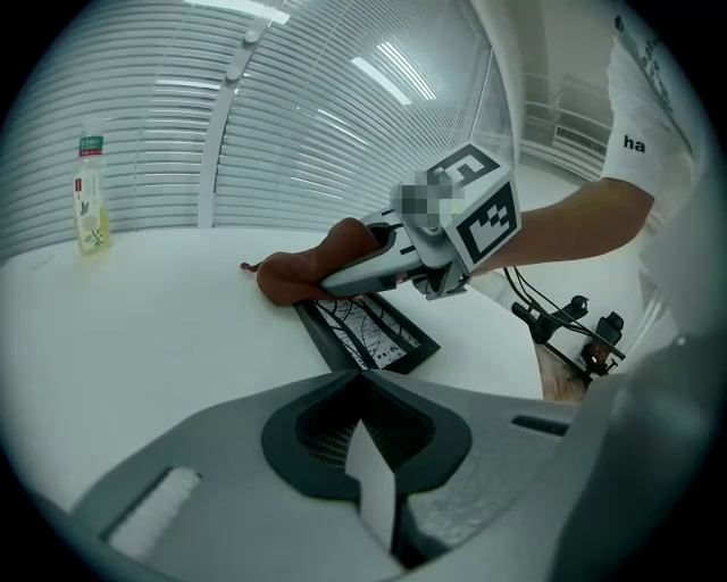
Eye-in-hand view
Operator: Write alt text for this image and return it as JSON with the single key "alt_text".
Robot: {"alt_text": "Fisheye view of a gripper with black-and-white markers holding a brown item over a dark-framed patterned panel on a white table, with a bottle near window blinds."}
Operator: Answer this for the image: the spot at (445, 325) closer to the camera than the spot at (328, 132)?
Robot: Yes
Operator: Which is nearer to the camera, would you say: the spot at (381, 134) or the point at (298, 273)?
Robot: The point at (298, 273)
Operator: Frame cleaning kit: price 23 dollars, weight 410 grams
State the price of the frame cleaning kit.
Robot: 23 dollars
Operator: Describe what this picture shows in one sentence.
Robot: A fisheye view shows a person's arm with a marker-covered gripper device holding a brown object over a dark-framed black-and-white picture on a white table, with a drink bottle and window blinds behind.
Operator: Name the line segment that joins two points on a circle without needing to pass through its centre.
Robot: A line segment joining two points on a circle is called a chord.
